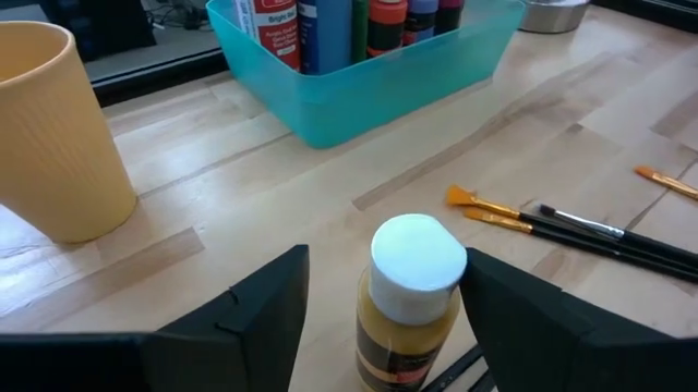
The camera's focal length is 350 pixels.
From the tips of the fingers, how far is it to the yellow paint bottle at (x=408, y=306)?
15 mm
